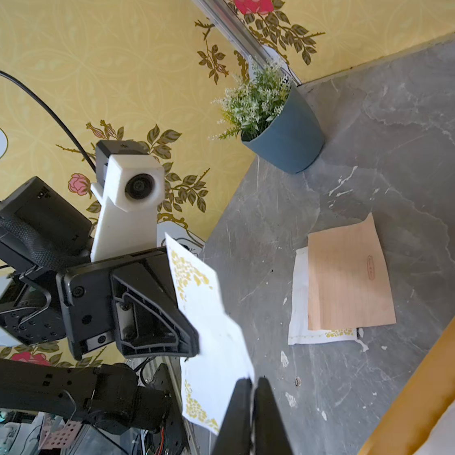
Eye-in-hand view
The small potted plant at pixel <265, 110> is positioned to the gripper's right.
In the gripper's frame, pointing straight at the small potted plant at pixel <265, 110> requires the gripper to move up.
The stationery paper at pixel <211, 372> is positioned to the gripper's left.
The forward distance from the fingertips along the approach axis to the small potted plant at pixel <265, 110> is 436 mm.
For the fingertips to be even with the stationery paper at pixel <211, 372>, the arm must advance 51 mm.
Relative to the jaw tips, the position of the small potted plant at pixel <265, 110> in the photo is higher.
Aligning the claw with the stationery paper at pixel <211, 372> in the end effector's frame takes 22 mm to the left and 54 mm down.
